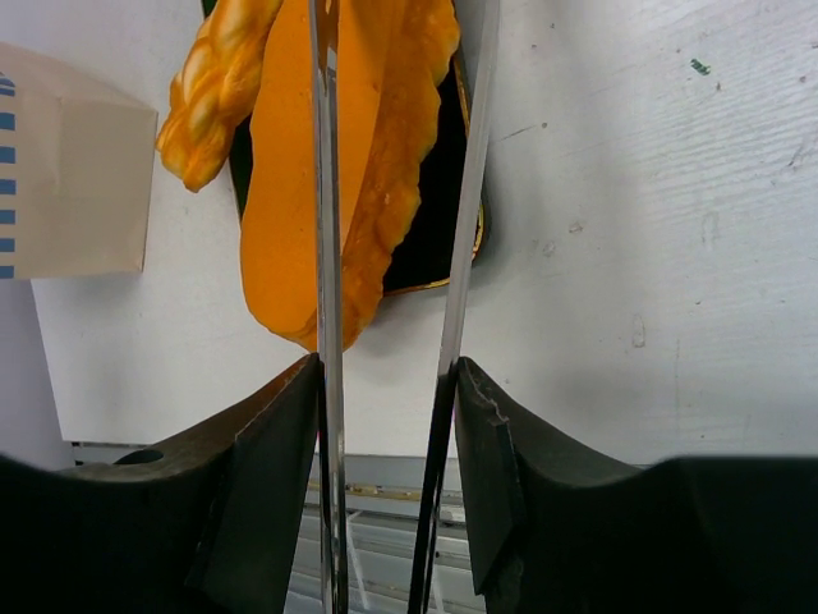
1. With the origin at the braided twist @ (211, 90) and x increasing to the right in the image, is the long orange loaf @ (377, 154)'s x coordinate positive or negative?
Positive
2. Splitting the image with a vertical line between the braided twist @ (211, 90) and the long orange loaf @ (377, 154), is the braided twist @ (211, 90) in the left or right part?
Left
